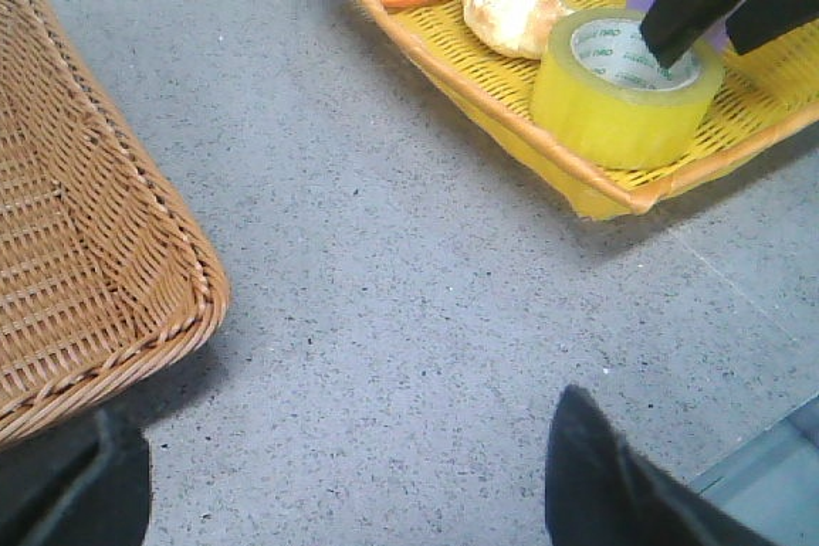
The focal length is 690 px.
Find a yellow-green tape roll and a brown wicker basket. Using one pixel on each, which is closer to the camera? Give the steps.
Yellow-green tape roll: at (625, 112), depth: about 41.6 cm
Brown wicker basket: at (67, 275), depth: about 36.0 cm
Comparison: 36.0 < 41.6
Closer to the camera: brown wicker basket
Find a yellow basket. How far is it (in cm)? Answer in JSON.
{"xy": [767, 99], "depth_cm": 50.4}
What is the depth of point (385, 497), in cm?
31.5
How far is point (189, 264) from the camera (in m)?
0.303
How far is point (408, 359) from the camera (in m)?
0.361
